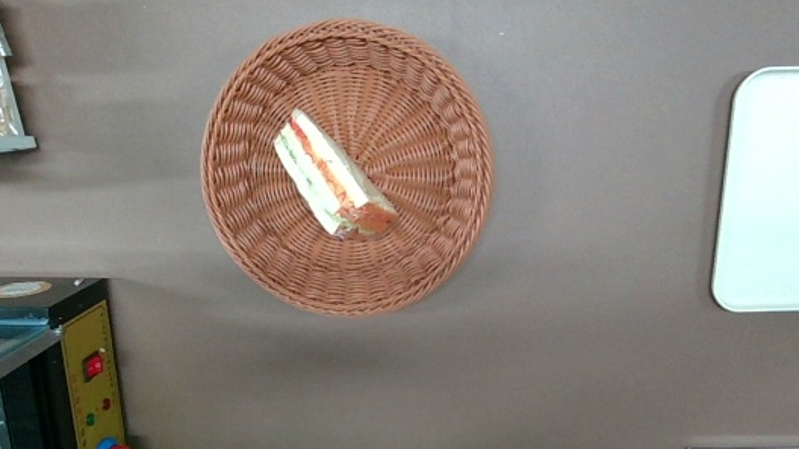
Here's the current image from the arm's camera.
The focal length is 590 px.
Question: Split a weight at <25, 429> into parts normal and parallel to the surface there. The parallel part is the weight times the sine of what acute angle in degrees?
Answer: 12

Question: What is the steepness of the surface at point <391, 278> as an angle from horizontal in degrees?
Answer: 47

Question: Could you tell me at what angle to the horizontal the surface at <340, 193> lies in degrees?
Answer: 42

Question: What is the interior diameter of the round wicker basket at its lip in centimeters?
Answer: 27

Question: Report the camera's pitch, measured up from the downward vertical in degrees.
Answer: 10

